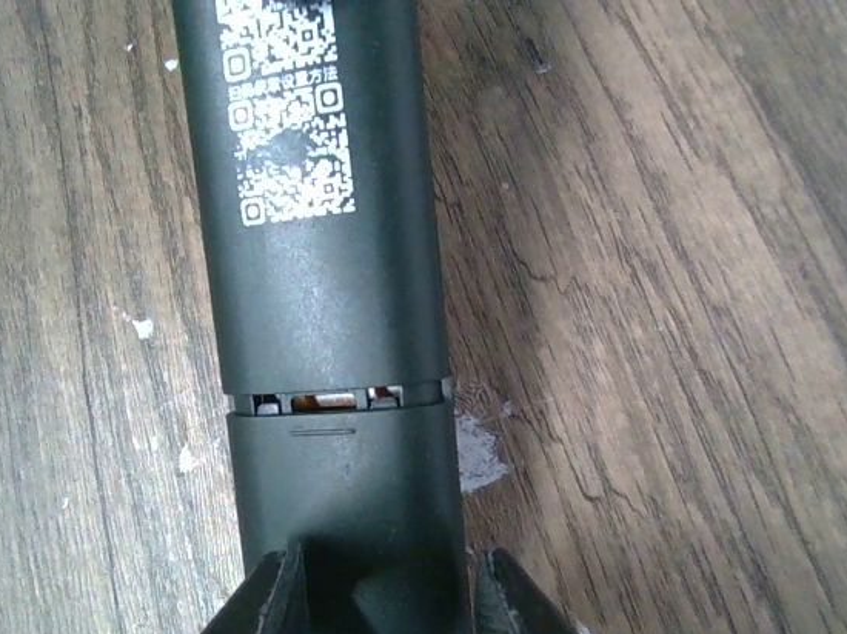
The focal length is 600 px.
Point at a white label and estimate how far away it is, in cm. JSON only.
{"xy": [288, 122], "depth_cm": 8.8}
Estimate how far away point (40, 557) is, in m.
0.132
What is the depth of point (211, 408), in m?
0.132
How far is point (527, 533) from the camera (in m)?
0.115
